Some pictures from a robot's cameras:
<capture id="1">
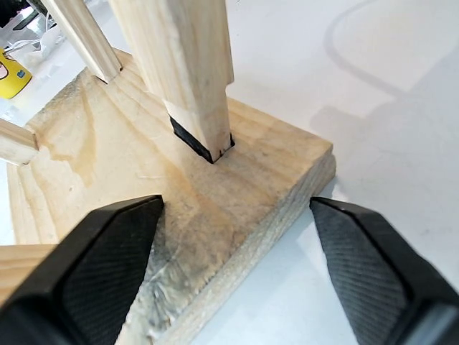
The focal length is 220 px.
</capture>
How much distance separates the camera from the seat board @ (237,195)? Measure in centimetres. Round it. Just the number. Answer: 9
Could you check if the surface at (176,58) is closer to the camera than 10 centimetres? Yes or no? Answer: Yes.
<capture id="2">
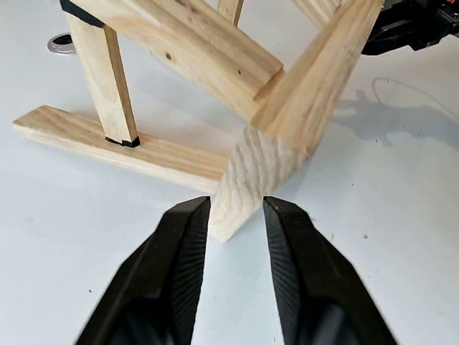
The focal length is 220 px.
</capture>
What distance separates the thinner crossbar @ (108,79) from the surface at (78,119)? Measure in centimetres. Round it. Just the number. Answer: 9
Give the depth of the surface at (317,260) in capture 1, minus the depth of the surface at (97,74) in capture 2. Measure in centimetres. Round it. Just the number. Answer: -5
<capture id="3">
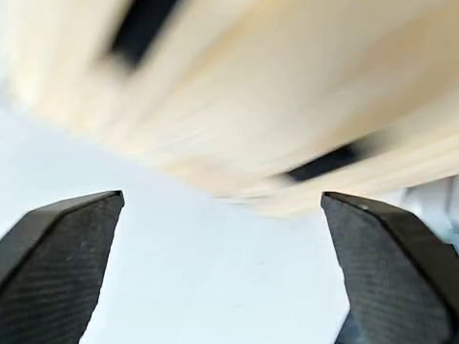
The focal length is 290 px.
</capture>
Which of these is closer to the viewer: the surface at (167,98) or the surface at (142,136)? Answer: surface at (167,98)
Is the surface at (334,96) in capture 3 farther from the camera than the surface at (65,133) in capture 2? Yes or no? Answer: No.
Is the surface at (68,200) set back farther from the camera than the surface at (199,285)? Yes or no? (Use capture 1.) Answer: Yes.
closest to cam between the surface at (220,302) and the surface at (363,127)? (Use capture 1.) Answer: surface at (220,302)
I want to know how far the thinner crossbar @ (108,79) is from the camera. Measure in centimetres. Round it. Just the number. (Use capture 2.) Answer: 15
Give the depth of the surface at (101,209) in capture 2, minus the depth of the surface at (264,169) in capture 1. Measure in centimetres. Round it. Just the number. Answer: 9
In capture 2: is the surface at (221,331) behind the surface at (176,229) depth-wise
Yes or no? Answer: Yes.
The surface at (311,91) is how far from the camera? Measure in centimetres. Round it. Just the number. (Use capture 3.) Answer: 10
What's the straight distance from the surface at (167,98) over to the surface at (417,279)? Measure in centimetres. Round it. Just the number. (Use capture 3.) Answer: 9
